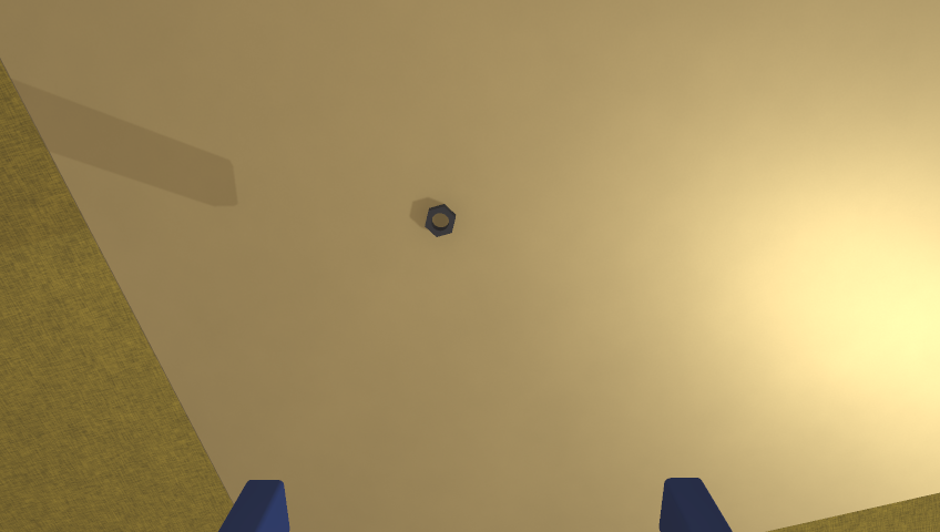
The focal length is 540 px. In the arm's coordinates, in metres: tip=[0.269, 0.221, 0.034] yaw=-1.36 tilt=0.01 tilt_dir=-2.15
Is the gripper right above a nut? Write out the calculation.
Nut: at (436, 228)
Where the gripper would land: (470, 308)
Error right in the picture ≈ -0.016 m
Error up in the picture ≈ 0.042 m
Picture right, in the arm's axes = (cos(yaw), sin(yaw)) = (cos(-1.36), sin(-1.36)) = (0.209, -0.978)
Picture up, in the arm's axes = (-sin(yaw), cos(yaw)) = (0.978, 0.209)
Move = error right × picture right + error up × picture up = -0.016 × (0.209, -0.978) + 0.042 × (0.978, 0.209) = (0.038, 0.024) m
Goal = tip + move = (0.269, 0.221) + (0.038, 0.024) = (0.307, 0.245) m
Length of the move = √(0.038² + 0.024²) = 0.045 m
Lined up (within 0.02 m)? 0.045 ≥ 0.02, so no
